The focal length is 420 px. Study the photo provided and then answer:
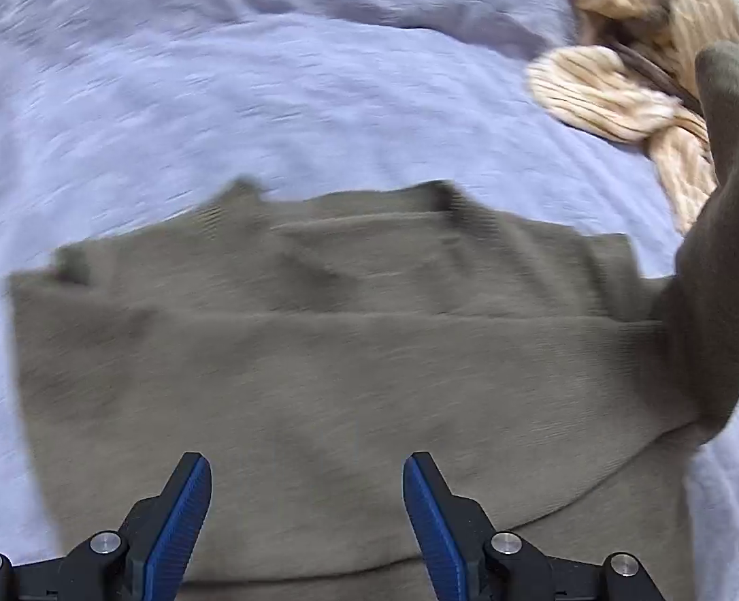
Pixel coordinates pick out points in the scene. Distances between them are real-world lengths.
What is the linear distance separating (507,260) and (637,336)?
11.5 cm

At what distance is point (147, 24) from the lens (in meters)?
0.326

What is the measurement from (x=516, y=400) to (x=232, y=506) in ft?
0.526

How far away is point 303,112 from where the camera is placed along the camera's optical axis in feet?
0.981

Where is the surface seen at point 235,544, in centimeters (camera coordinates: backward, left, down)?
(-15.2, 5.6, 10.5)

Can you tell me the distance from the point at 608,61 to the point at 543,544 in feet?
2.044

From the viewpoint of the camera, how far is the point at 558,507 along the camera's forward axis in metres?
0.198

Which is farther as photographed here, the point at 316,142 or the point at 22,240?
the point at 316,142

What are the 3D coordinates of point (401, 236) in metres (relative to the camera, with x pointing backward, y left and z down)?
(-0.253, -0.020, -0.039)

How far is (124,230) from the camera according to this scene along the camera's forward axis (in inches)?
8.38

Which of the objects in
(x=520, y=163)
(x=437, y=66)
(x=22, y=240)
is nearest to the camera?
(x=22, y=240)

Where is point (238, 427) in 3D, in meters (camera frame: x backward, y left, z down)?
(-0.178, 0.059, 0.058)

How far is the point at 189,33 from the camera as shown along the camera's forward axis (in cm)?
33.7

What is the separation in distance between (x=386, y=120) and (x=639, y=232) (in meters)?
0.275

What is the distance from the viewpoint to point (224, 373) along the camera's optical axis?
188 millimetres

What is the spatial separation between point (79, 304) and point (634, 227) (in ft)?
1.520

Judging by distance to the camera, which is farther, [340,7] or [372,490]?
[340,7]

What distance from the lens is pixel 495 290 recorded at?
256mm

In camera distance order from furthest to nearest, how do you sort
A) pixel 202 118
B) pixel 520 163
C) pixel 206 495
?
pixel 520 163 → pixel 202 118 → pixel 206 495

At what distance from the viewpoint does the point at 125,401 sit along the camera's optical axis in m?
0.166

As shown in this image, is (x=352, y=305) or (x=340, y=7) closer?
(x=352, y=305)

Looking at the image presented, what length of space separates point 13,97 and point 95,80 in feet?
0.273

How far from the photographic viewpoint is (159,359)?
0.593ft
